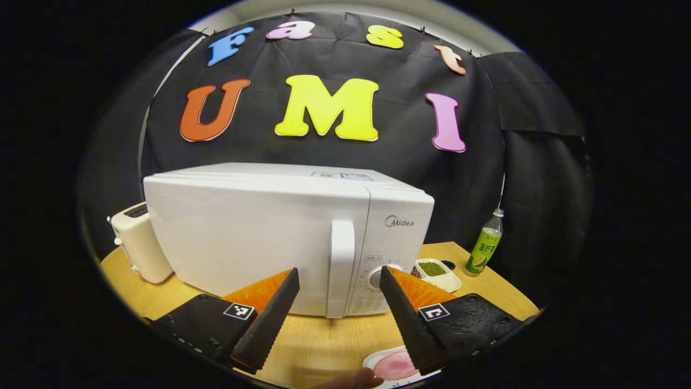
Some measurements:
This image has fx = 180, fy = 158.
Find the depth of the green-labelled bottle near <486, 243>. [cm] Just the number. 29.5
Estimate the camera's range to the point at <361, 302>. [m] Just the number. 0.207
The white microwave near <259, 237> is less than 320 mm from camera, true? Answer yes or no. yes
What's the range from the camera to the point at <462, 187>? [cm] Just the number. 61.1
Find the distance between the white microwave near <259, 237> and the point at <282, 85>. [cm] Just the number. 60.6
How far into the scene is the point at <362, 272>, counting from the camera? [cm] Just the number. 18.6
